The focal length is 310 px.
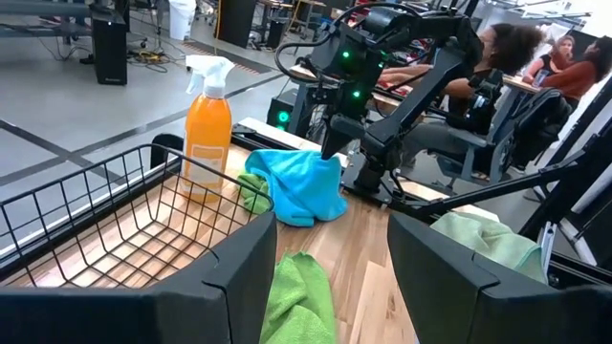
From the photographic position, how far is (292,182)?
58.9cm

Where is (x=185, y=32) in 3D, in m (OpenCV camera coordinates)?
(-2.010, -2.319, 5.029)

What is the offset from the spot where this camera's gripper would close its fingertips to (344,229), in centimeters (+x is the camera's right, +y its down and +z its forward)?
(6.3, 9.2, 51.2)

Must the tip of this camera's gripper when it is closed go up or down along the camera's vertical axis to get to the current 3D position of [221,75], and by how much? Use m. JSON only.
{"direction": "up", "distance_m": 0.175}

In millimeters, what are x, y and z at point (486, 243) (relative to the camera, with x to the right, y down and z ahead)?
(340, 131, 587)

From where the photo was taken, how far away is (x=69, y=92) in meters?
2.70

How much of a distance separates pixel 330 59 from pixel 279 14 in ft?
18.93

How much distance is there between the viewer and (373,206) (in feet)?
2.38

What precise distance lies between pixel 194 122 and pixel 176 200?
6.00 inches

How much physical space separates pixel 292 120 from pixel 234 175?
1.51 meters

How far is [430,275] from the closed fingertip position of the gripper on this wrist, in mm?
39

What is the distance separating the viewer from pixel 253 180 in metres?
0.63

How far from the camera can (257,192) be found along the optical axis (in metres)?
0.49

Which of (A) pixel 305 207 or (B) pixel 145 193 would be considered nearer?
(B) pixel 145 193

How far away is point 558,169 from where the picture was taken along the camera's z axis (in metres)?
0.59

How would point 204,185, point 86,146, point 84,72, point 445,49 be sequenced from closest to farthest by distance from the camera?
1. point 204,185
2. point 445,49
3. point 86,146
4. point 84,72

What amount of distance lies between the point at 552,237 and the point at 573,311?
0.75 metres

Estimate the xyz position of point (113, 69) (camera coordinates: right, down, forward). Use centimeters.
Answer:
(-192.1, -104.1, 302.7)

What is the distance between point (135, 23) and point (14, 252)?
18.357 feet

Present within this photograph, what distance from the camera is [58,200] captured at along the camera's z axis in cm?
161.7

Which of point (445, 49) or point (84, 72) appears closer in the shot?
point (445, 49)

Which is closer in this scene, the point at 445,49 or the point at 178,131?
the point at 445,49

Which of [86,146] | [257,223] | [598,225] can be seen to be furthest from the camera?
[598,225]

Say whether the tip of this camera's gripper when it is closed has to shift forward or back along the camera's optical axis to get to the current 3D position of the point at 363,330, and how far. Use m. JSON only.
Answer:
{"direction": "forward", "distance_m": 0.329}

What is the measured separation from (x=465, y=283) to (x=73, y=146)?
258.5 centimetres

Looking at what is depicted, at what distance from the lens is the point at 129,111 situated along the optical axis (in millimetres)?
2705

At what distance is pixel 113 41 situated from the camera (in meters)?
2.90
